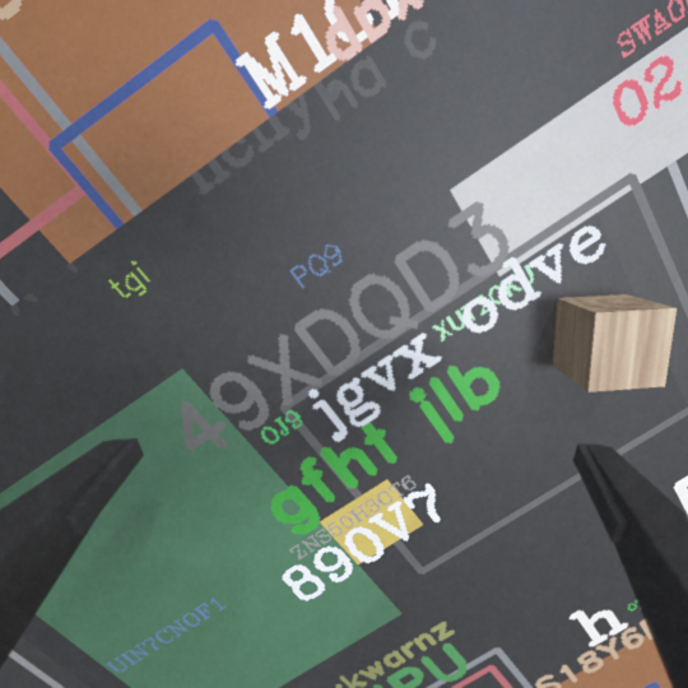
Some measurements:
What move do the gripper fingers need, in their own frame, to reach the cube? 0.073 m right, 0.002 m up, 0.045 m forward.
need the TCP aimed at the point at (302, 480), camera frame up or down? Down.
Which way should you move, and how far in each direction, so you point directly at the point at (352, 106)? 0.006 m left, 0.064 m up.
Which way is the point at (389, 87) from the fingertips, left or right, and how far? 0.005 m right.
